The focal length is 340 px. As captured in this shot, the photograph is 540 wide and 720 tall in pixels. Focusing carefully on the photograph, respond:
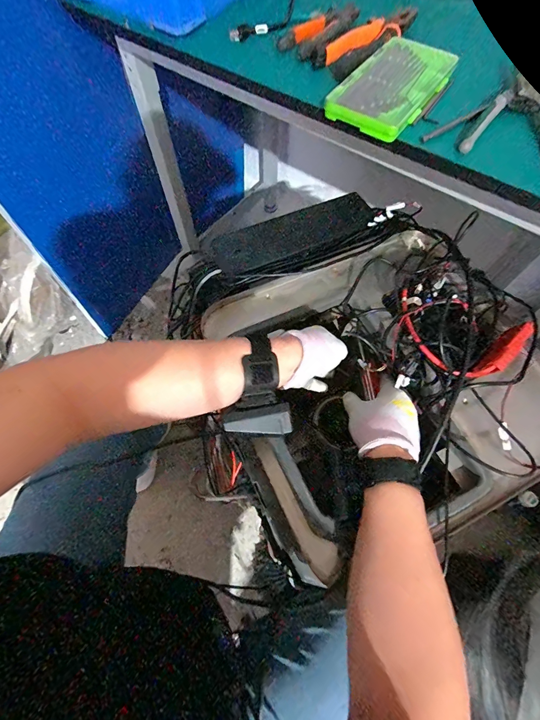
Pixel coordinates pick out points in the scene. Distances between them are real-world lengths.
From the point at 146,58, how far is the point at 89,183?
1.015 ft

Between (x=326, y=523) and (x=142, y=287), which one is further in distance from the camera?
(x=142, y=287)

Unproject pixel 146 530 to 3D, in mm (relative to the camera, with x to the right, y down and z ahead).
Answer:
(-320, 441, 878)

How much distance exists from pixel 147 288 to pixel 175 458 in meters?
0.591

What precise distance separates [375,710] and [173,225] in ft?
3.614

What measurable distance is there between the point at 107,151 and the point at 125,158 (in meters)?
0.050

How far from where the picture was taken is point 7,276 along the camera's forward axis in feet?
3.454

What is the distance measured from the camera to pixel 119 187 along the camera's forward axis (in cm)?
85.8

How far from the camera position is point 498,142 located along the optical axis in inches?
15.70

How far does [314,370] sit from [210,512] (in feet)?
2.248

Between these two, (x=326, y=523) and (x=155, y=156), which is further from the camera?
(x=155, y=156)

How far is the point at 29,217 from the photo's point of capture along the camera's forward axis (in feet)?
2.618

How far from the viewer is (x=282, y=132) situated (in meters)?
1.181

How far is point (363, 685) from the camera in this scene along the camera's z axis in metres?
0.261

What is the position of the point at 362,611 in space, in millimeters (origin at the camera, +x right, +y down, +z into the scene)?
(76, 206, 279)

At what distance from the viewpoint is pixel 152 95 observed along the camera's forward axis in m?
0.681

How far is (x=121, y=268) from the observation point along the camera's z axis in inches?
41.62

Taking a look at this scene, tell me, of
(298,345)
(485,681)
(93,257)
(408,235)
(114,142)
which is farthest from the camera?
(93,257)

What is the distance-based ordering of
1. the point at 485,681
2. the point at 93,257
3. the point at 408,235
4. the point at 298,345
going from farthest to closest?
the point at 93,257 → the point at 485,681 → the point at 408,235 → the point at 298,345

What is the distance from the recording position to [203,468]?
3.051 ft

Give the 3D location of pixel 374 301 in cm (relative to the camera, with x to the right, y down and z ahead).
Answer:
(14.8, -8.3, 48.4)

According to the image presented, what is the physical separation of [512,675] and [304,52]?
0.999 m

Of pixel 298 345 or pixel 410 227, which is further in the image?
pixel 410 227
